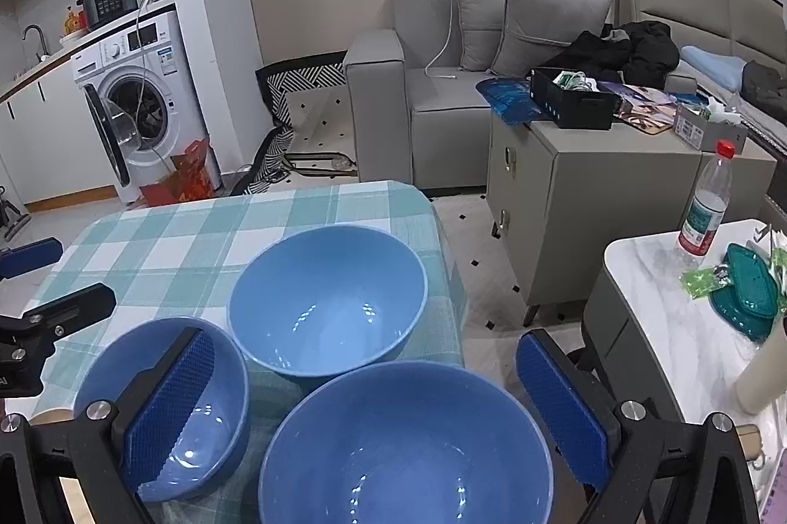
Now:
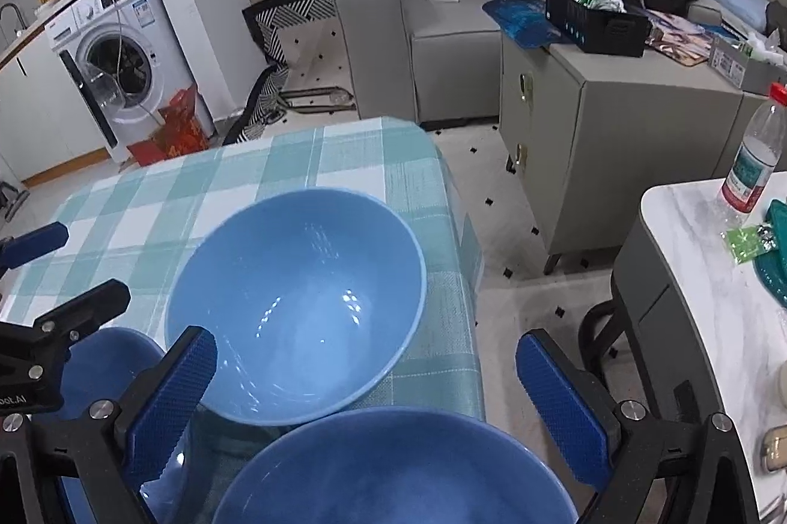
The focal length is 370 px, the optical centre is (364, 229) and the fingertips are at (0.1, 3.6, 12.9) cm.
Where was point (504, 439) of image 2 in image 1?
[500, 393]
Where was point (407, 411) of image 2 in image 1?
[414, 363]
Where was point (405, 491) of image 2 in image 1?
[411, 439]
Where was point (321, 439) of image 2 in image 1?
[342, 392]
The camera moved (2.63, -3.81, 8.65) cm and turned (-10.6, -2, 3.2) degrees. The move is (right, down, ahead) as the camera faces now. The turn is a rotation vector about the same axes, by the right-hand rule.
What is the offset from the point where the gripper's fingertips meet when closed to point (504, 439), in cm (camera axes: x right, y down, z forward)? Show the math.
In image 1: (500, 393)
Lens distortion: too large to triangulate
Estimated depth ≈ 12.8 cm
Right of the camera ≈ 5.8 cm
Down from the camera ≈ 8.8 cm
From the fingertips = (right, down, depth) − fingertips = (5.8, 8.8, 12.8) − (0.1, 3.6, 12.9) = (5.7, 5.2, -0.1) cm
Would closing now pinch that exact spot? no
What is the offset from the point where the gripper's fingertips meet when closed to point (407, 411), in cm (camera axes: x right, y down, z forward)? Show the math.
In image 1: (414, 363)
Lens distortion: large, but it mostly cancels out here
With the camera's turn undone = (414, 363) rotated by (10.6, 2, -3.2) degrees = (430, 287)
Parallax in y = 287 − 411 = -124 px
Pixels from centre = 287 − 229 = 58 px
Depth = (focal length × move down − pixels from centre × move ahead) ÷ parallax = (370 × (-3.81) − 58 × 8.65) ÷ (-124) = (-1409.7 − 501.7) ÷ (-124) = -1911.4 ÷ (-124) = 15.4 cm
Right of the camera ≈ 2.0 cm
Down from the camera ≈ 8.3 cm
From the fingertips = (right, down, depth) − fingertips = (2.0, 8.3, 15.4) − (0.1, 3.6, 12.9) = (1.9, 4.7, 2.5) cm
Would closing now pinch that exact spot? no
